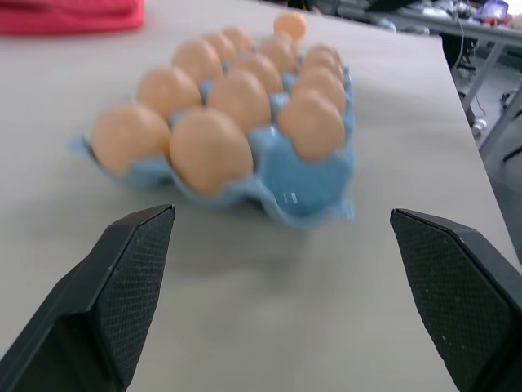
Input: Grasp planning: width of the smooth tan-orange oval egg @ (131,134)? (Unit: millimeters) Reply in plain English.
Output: The smooth tan-orange oval egg @ (131,134) measures 32 mm across.
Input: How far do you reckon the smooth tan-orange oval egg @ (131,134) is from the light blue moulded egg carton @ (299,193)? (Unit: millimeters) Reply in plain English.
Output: Between the smooth tan-orange oval egg @ (131,134) and the light blue moulded egg carton @ (299,193), the distance is 78 mm.
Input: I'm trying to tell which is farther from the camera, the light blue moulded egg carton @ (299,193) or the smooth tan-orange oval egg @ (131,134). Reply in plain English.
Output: Between the light blue moulded egg carton @ (299,193) and the smooth tan-orange oval egg @ (131,134), the object deeper in the scene is the light blue moulded egg carton.
